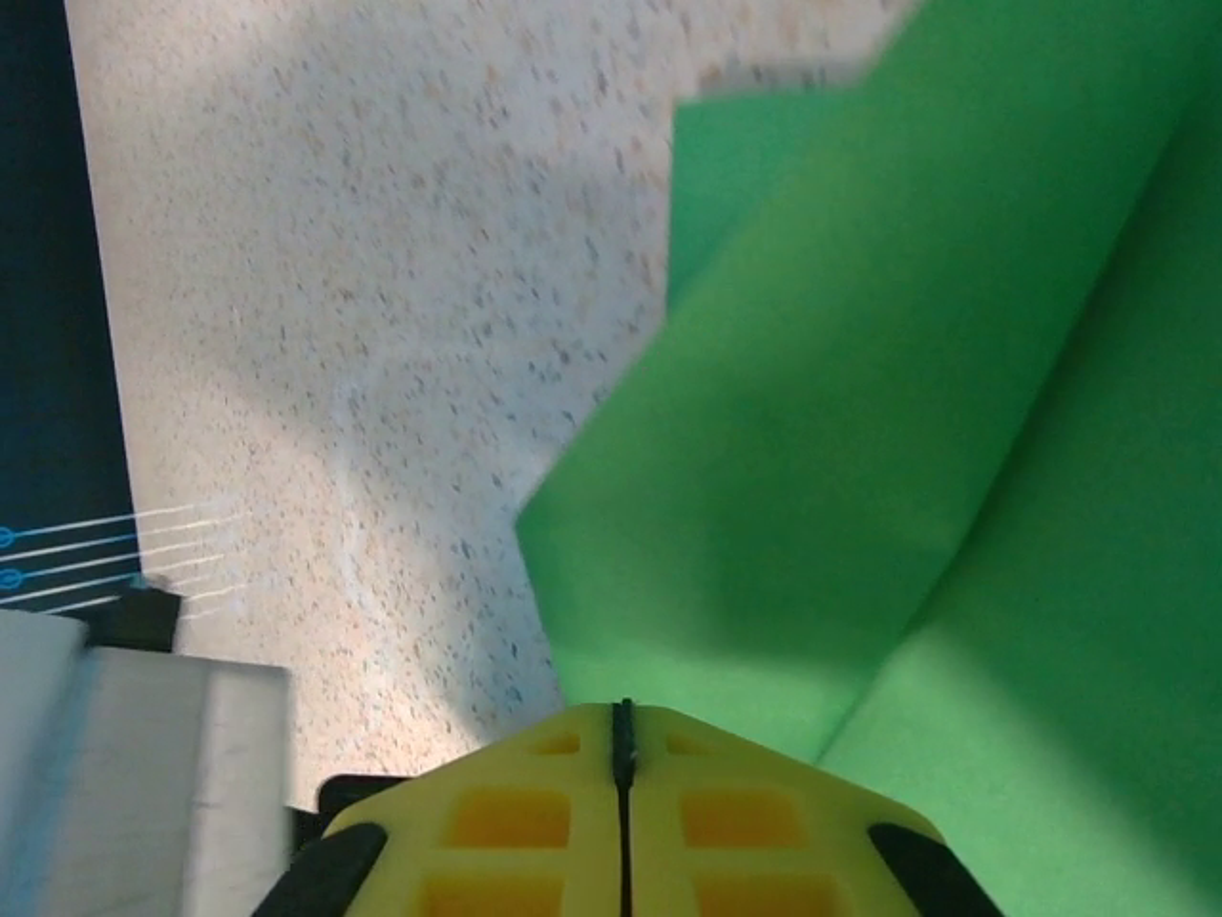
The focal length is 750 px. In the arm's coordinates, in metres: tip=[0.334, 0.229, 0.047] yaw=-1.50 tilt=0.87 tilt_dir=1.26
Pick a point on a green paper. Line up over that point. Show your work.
Green paper: at (1045, 715)
Going straight down, the gripper lands at: (697, 708)
Error right in the picture ≈ 0.035 m
Error up in the picture ≈ 0.004 m
Picture right, in the arm's axes = (cos(yaw), sin(yaw)) = (cos(-1.50), sin(-1.50)) = (0.071, -0.997)
Picture up, in the arm's axes = (-sin(yaw), cos(yaw)) = (0.997, 0.071)
Move = error right × picture right + error up × picture up = 0.035 × (0.071, -0.997) + 0.004 × (0.997, 0.071) = (0.006, -0.035) m
Target = tip + move = (0.334, 0.229) + (0.006, -0.035) = (0.340, 0.194) m
Length of the move = √(0.006² + (-0.035)²) = 0.036 m
Lined up before the move (within 0.02 m)? 0.036 ≥ 0.02, so no
